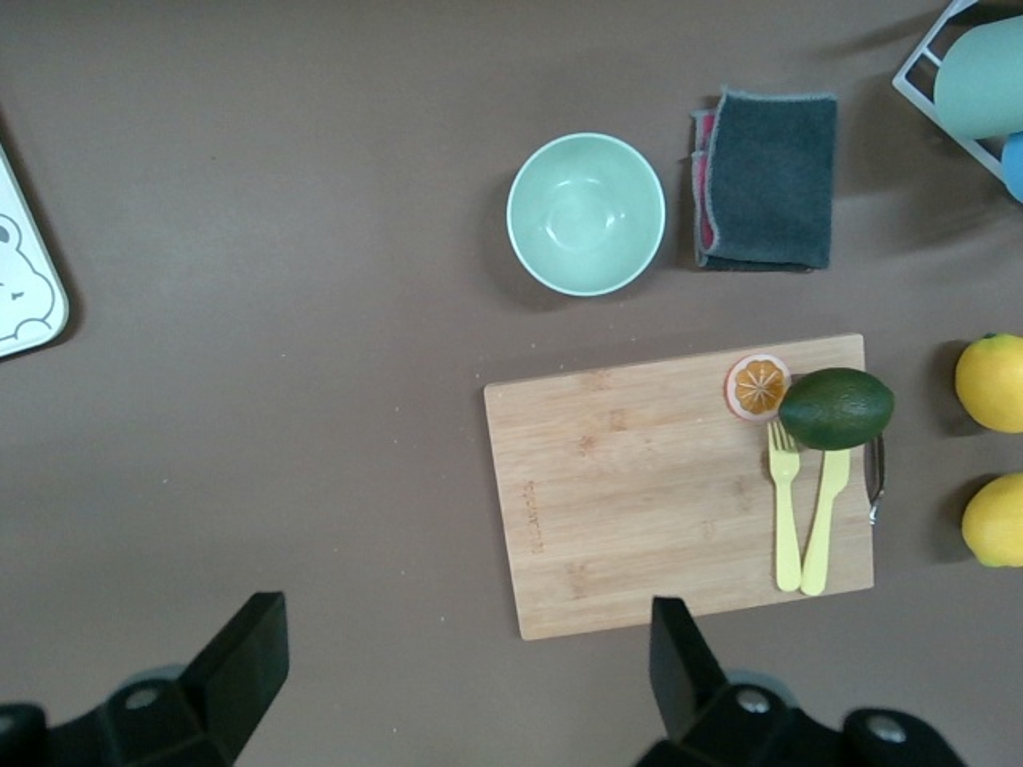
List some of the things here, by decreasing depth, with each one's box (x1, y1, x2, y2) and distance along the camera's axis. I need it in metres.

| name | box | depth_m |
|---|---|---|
| wooden cutting board | [484, 334, 873, 639] | 0.542 |
| yellow knife | [801, 449, 850, 596] | 0.542 |
| yellow fork | [769, 422, 802, 591] | 0.533 |
| orange slice | [726, 355, 791, 422] | 0.527 |
| white tray | [0, 147, 67, 356] | 0.512 |
| yellow lemon | [954, 334, 1023, 433] | 0.506 |
| light teal cup | [507, 133, 665, 296] | 0.505 |
| white dish rack | [892, 0, 1004, 182] | 0.500 |
| folded dark cloth | [692, 88, 838, 272] | 0.499 |
| green avocado | [778, 368, 894, 451] | 0.479 |

